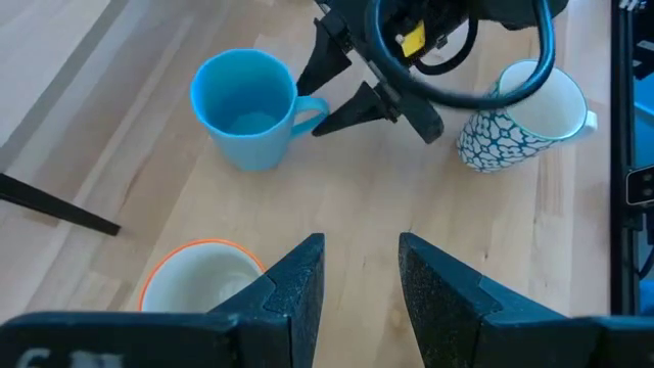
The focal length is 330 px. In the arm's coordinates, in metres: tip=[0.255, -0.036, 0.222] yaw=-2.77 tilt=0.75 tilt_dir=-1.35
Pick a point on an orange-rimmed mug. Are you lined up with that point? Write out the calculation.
Orange-rimmed mug: pixel (207, 270)
Going straight down, the gripper lands at: (307, 297)
Gap right in the picture ≈ -0.083 m
Gap up in the picture ≈ 0.014 m
Picture right, in the arm's axes = (cos(yaw), sin(yaw)) = (cos(-2.77), sin(-2.77)) = (-0.932, -0.363)
Picture up, in the arm's axes = (-sin(yaw), cos(yaw)) = (0.363, -0.932)
Move = gap right * picture right + gap up * picture up = -0.083 * (-0.932, -0.363) + 0.014 * (0.363, -0.932) = (0.082, 0.017) m
Target = tip + move = (0.255, -0.036) + (0.082, 0.017) = (0.337, -0.019) m
Length of the move = sqrt(0.082^2 + 0.017^2) = 0.084 m
Lined up (within 0.02 m)? 0.084 >= 0.02, so no
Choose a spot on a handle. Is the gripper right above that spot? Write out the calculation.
Handle: pixel (308, 102)
Going straight down, the gripper lands at: (307, 297)
Gap right in the picture ≈ -0.011 m
Gap up in the picture ≈ 0.158 m
Picture right, in the arm's axes = (cos(yaw), sin(yaw)) = (cos(-2.77), sin(-2.77)) = (-0.932, -0.363)
Picture up, in the arm's axes = (-sin(yaw), cos(yaw)) = (0.363, -0.932)
Move = gap right * picture right + gap up * picture up = -0.011 * (-0.932, -0.363) + 0.158 * (0.363, -0.932) = (0.068, -0.143) m
Target = tip + move = (0.255, -0.036) + (0.068, -0.143) = (0.323, -0.179) m
Length of the move = sqrt(0.068^2 + (-0.143)^2) = 0.158 m
Lined up (within 0.02 m)? 0.158 >= 0.02, so no
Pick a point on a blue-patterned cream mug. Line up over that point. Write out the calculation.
Blue-patterned cream mug: pixel (509, 133)
Going straight down, the gripper lands at: (307, 297)
Gap right in the picture ≈ 0.172 m
Gap up in the picture ≈ 0.136 m
Picture right, in the arm's axes = (cos(yaw), sin(yaw)) = (cos(-2.77), sin(-2.77)) = (-0.932, -0.363)
Picture up, in the arm's axes = (-sin(yaw), cos(yaw)) = (0.363, -0.932)
Move = gap right * picture right + gap up * picture up = 0.172 * (-0.932, -0.363) + 0.136 * (0.363, -0.932) = (-0.111, -0.189) m
Target = tip + move = (0.255, -0.036) + (-0.111, -0.189) = (0.144, -0.225) m
Length of the move = sqrt((-0.111)^2 + (-0.189)^2) = 0.219 m
Lined up before moving (within 0.02 m)? 0.219 >= 0.02, so no
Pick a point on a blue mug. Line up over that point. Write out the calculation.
Blue mug: pixel (246, 102)
Going straight down, the gripper lands at: (307, 297)
Gap right in the picture ≈ -0.069 m
Gap up in the picture ≈ 0.179 m
Picture right, in the arm's axes = (cos(yaw), sin(yaw)) = (cos(-2.77), sin(-2.77)) = (-0.932, -0.363)
Picture up, in the arm's axes = (-sin(yaw), cos(yaw)) = (0.363, -0.932)
Move = gap right * picture right + gap up * picture up = -0.069 * (-0.932, -0.363) + 0.179 * (0.363, -0.932) = (0.129, -0.142) m
Target = tip + move = (0.255, -0.036) + (0.129, -0.142) = (0.384, -0.178) m
Length of the move = sqrt(0.129^2 + (-0.142)^2) = 0.192 m
Lined up before moving (within 0.02 m)? 0.192 >= 0.02, so no
